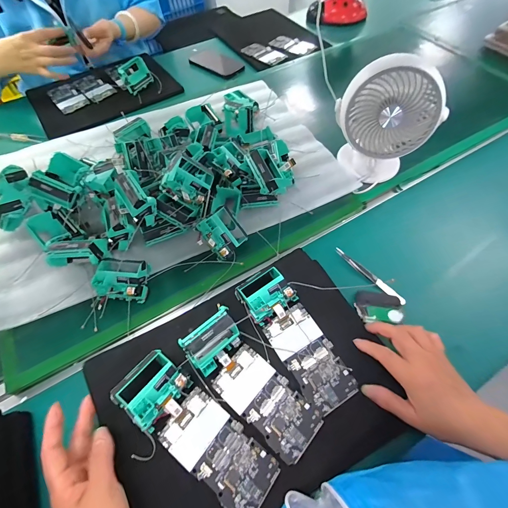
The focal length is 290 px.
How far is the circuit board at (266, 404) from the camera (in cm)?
35.3
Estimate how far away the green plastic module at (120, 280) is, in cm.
43.6
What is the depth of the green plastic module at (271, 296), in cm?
40.9
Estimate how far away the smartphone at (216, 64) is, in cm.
83.4
